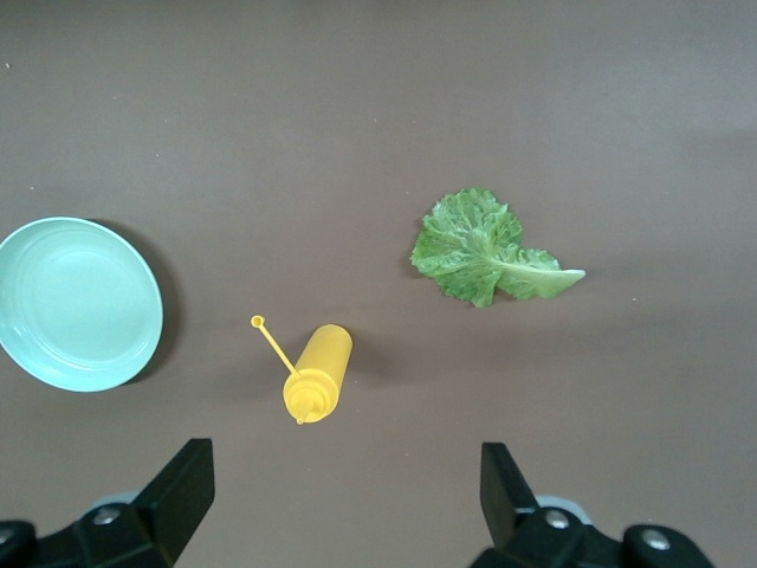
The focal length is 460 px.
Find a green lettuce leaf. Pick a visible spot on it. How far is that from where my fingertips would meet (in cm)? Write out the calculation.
Where the fingertips would meet: at (351, 452), depth ≈ 16.4 cm
Green lettuce leaf: at (468, 249), depth ≈ 48.4 cm
Forward = object depth - fingertip depth = 48.4 - 16.4 = 32.0 cm
Right of the fingertips ≈ 10.3 cm
Down from the fingertips ≈ -9.9 cm
Distance = √(forward² + right² + down²) = √(32.0² + 10.3² + (-9.9)²) = 35.0 cm
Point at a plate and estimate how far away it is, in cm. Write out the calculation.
Location: (79, 295)
Edges: (81, 219), (81, 391)
Size in pixels = 391 - 219 = 172 px
Real size ≈ 19.8 cm
Depth = focal length · real size / size in pixels = 460 · 19.8 / 172 = 53.0 cm
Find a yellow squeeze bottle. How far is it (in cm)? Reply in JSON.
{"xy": [316, 378], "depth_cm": 38.5}
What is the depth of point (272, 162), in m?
0.490
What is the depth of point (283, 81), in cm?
47.3
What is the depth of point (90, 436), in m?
0.562
